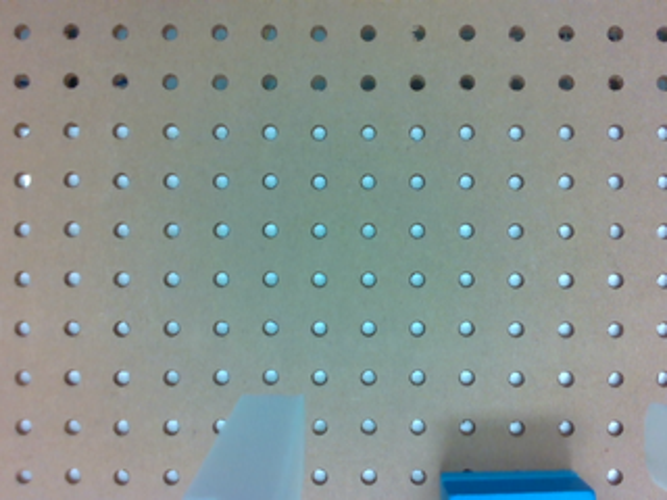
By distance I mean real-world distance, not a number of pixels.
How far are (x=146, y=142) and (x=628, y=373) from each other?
10.88 inches

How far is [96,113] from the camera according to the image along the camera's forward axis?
1.093ft

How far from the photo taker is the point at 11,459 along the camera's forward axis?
334mm

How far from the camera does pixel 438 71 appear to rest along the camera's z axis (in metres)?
0.33

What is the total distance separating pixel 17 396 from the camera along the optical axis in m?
0.33

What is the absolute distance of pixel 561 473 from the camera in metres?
0.33

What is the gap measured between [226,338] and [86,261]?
0.271 feet

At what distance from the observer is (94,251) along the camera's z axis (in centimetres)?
33.3

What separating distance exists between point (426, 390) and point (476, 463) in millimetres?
45

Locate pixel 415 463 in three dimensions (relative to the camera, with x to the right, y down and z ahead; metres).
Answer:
(0.042, 0.111, 0.333)

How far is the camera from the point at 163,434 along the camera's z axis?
334 millimetres

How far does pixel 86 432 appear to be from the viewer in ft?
1.09

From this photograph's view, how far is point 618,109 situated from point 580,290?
0.313ft

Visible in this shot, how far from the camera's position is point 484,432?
0.33 meters

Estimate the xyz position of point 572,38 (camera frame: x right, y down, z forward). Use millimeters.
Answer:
(123, -109, 335)

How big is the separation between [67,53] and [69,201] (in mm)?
76

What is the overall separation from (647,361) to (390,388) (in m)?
0.13

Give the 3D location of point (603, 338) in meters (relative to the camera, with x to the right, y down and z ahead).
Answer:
(0.138, 0.046, 0.333)
